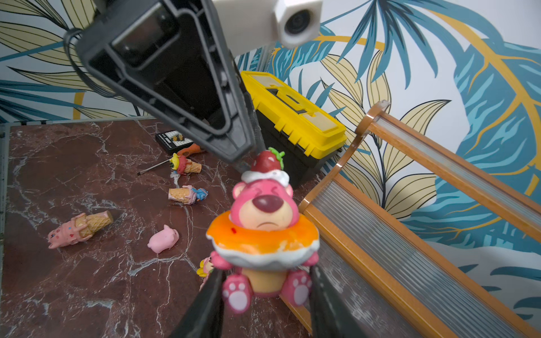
Calculate the distance from the surface at x=441, y=52 to the surface at x=473, y=105. -> I get 130 millimeters.
Estimate depth: the surface at x=89, y=290. -> Somewhere near 262 millimeters.
Of the surface at x=405, y=238 and the surface at x=293, y=122, which sits deeper in the scene? -> That's the surface at x=293, y=122.
